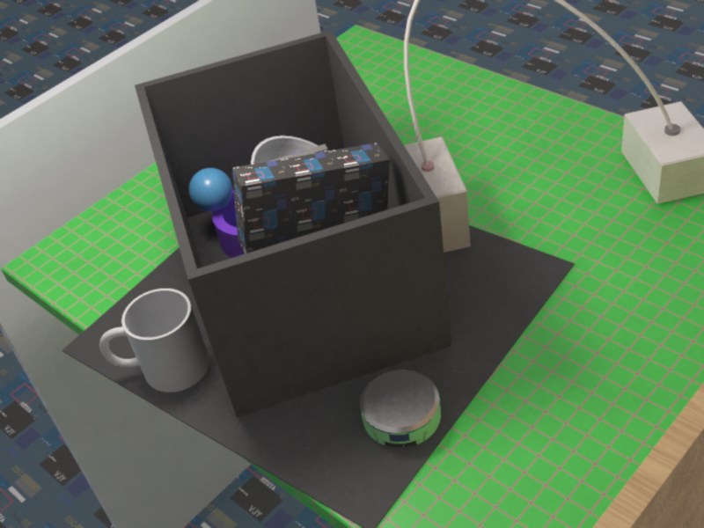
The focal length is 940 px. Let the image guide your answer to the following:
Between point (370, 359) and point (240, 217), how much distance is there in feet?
0.721

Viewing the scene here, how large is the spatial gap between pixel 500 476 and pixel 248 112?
580 millimetres

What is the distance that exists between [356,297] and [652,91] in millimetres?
482

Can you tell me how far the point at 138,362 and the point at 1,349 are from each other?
161.3 centimetres

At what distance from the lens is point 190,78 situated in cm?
118.9

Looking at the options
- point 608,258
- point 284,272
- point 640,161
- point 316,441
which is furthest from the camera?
point 640,161

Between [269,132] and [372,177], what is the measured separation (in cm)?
30.5

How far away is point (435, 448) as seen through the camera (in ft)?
3.273

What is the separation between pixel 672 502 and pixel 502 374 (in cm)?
35.3

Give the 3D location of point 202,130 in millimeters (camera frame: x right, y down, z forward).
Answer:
(-196, -175, 1242)

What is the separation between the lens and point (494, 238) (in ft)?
3.996

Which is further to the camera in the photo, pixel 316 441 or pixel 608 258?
pixel 608 258

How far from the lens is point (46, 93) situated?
1.395 m

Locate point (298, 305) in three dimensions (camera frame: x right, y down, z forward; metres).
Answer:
(-0.055, 0.043, 0.979)

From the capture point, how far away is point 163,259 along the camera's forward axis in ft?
4.188

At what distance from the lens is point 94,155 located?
1487 mm

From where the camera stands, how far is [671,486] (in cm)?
69.3

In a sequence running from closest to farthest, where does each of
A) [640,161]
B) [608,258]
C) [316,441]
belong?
1. [316,441]
2. [608,258]
3. [640,161]

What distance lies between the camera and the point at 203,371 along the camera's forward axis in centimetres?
111.0

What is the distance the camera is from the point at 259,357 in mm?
1010

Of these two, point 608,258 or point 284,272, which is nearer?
point 284,272

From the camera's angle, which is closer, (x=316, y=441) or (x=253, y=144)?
(x=316, y=441)

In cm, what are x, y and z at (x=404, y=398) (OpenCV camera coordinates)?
(5.6, 14.3, 100.6)
